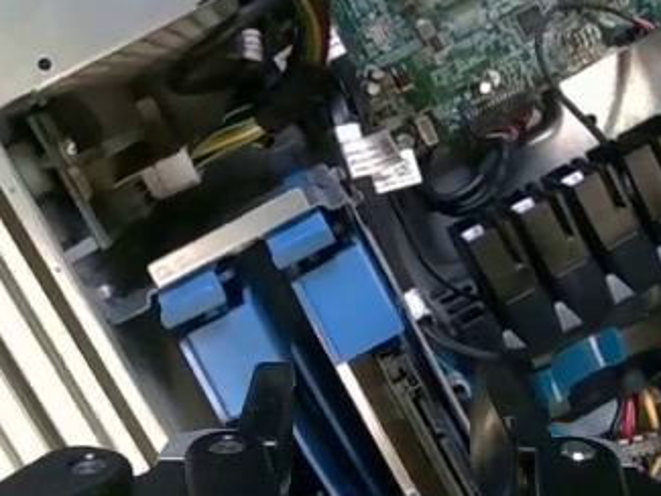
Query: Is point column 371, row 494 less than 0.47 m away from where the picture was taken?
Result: yes
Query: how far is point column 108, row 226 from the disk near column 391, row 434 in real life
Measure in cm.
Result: about 9.7 cm
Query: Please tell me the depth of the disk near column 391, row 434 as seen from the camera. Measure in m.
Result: about 0.228 m
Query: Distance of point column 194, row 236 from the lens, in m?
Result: about 0.211 m
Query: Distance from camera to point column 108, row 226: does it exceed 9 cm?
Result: yes
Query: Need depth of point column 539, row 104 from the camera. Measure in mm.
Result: about 349 mm
